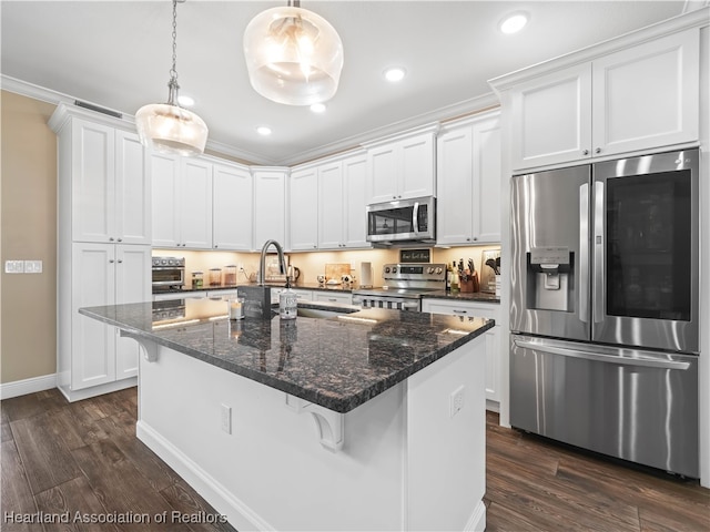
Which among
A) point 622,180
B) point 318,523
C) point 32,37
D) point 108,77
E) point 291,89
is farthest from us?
point 108,77

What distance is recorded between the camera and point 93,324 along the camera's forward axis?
318 centimetres

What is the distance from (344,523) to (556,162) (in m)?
2.44

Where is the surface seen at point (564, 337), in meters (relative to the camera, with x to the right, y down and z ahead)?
(1.41, 0.48, 2.29)

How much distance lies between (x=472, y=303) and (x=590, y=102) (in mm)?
1640

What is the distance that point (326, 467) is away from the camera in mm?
1221

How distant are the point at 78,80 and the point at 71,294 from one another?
1911 mm

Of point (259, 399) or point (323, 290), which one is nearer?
point (259, 399)

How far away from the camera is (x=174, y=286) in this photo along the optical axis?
13.1 feet

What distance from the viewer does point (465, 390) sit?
145 cm

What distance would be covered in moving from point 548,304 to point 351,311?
1.41 m

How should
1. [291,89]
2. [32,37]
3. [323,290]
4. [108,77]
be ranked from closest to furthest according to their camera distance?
[291,89]
[32,37]
[108,77]
[323,290]

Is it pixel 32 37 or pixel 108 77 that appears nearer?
pixel 32 37

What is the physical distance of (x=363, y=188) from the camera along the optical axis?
410cm

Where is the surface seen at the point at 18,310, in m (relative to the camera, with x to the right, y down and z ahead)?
(-3.14, 0.42, 3.18)

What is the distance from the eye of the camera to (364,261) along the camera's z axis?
4531 millimetres

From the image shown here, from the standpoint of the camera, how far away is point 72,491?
1.86 meters

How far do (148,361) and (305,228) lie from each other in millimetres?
2832

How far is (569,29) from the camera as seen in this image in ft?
7.81

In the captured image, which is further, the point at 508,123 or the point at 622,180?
the point at 508,123

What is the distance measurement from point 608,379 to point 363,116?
324 cm

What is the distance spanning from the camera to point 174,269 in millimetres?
4008

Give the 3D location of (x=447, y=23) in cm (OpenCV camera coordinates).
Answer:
(64, -166, 234)
